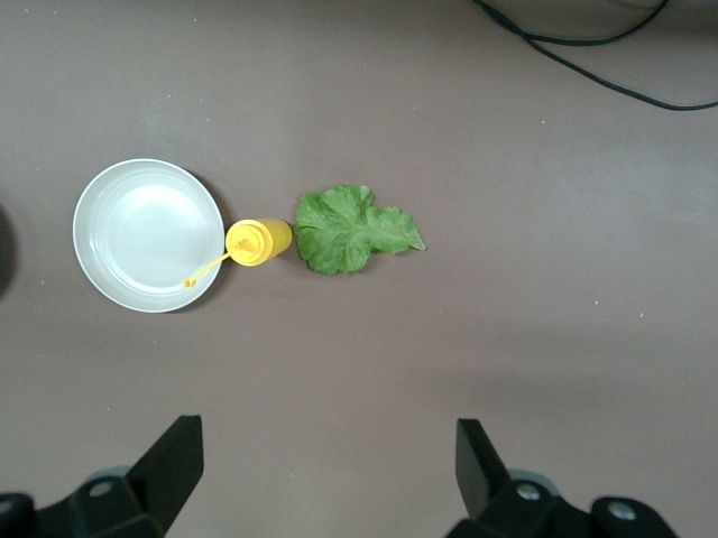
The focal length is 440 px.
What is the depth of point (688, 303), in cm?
57.8
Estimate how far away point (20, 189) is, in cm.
57.7
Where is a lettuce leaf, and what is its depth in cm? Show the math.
Location: (340, 229)
Endpoints: (297, 243), (401, 210)
Size in pixels = sqrt((401 - 297)**2 + (243 - 210)**2) = 109 px
Physical size ~ 14.2 cm
Depth = focal length * physical size / size in pixels = 440 * 14.2 / 109 = 57.3 cm
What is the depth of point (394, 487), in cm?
61.9
